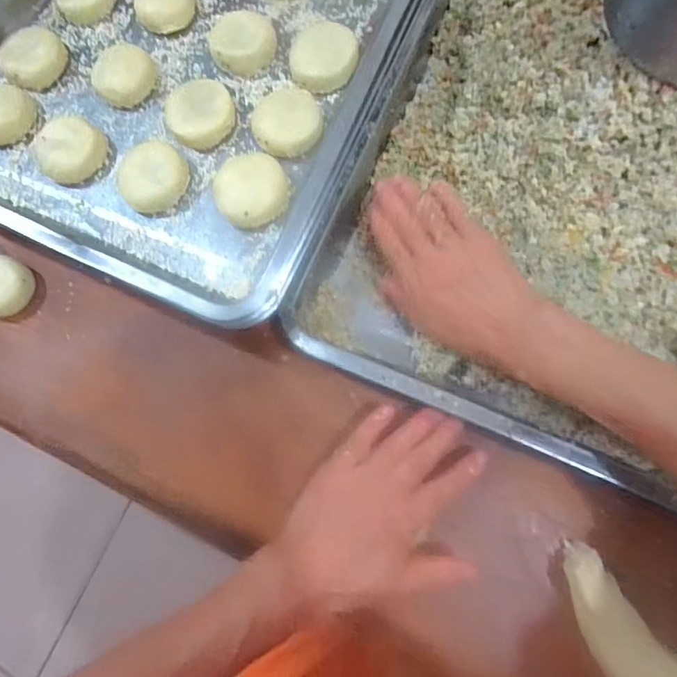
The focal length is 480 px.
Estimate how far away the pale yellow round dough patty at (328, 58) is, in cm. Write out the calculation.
Edge pixels: (323, 20), (323, 95)
Physical span ≈ 6.6 cm
Span in pixels = 95 - 20 = 75 px
Distance from the camera = focal length × physical span / span in pixels = 480 × 6.6 / 75 = 42.2 cm
